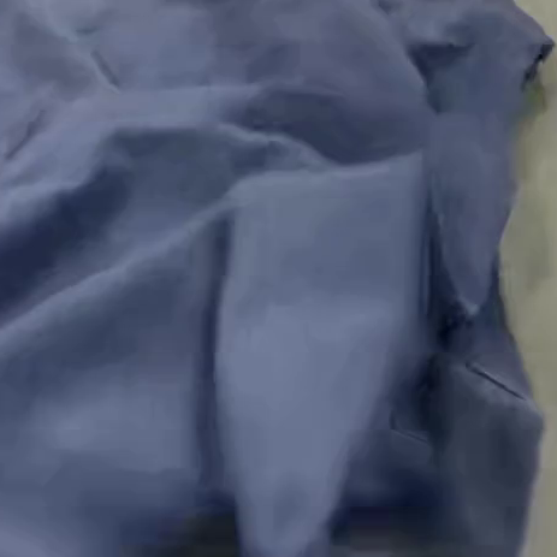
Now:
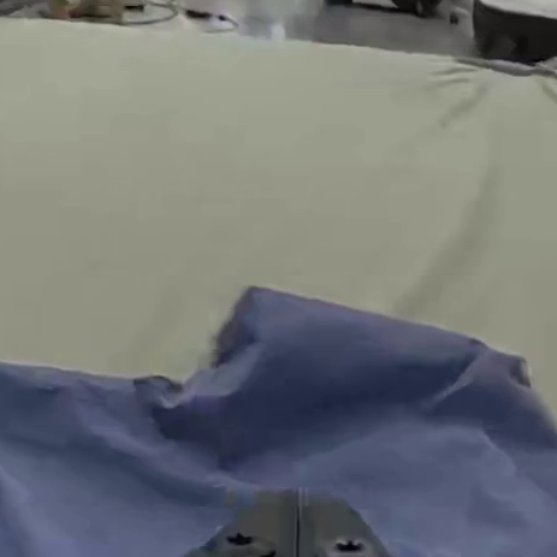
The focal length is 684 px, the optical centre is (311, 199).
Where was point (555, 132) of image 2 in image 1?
out of view
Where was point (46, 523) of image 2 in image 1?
[18, 54]
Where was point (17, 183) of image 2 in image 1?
out of view
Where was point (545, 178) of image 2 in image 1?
out of view
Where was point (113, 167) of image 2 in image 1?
out of view
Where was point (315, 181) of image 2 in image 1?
out of view
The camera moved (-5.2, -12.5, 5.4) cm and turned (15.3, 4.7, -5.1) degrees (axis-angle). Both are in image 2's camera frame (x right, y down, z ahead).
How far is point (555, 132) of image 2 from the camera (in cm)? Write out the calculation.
Match in image 1: out of view, so can't triangulate
Depth by eye ≈ 67.9 cm
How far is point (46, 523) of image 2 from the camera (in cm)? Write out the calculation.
Match in image 1: (18, 54)
Lens distortion: too large to triangulate
Depth by eye ≈ 23.0 cm
